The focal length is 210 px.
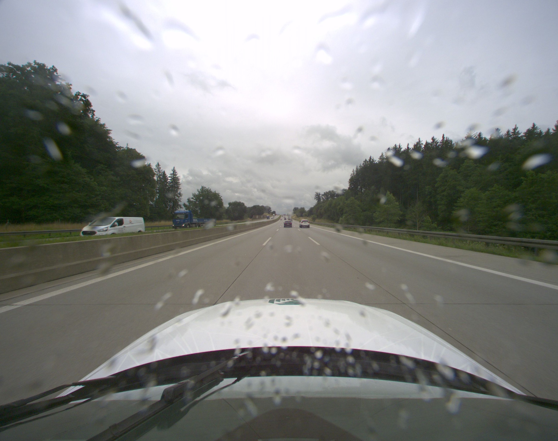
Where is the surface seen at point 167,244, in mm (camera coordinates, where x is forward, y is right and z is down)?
(11209, -6198, 1357)

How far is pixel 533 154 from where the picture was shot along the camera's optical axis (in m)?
47.3

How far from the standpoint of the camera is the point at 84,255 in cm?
666

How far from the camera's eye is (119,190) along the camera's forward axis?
148 ft

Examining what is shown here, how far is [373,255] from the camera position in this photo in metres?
9.08

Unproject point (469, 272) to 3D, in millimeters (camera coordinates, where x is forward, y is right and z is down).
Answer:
(5961, 5325, 1494)

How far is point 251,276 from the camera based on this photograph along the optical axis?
5752 mm

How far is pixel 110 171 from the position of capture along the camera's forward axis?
50665 millimetres

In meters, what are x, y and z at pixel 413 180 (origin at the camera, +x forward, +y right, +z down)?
(76.21, 47.75, -13.86)

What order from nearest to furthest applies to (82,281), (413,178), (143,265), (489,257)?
1. (82,281)
2. (143,265)
3. (489,257)
4. (413,178)

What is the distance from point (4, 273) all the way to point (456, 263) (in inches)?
493

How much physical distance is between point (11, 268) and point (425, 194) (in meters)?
83.2

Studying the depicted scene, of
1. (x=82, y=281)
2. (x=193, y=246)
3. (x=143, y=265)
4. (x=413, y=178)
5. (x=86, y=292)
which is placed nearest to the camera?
(x=86, y=292)

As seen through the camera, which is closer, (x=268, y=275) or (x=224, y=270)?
(x=268, y=275)

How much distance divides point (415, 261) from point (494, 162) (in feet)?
245

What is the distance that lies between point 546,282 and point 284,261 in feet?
22.0

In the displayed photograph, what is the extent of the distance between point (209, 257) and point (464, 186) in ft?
218

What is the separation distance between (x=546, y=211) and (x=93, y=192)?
7301 centimetres

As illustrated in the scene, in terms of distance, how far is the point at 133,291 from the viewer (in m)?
4.57

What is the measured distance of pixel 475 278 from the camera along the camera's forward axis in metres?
5.31

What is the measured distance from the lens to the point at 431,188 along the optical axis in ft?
213

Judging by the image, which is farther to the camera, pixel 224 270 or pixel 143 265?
pixel 143 265

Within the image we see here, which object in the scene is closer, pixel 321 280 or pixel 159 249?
pixel 321 280
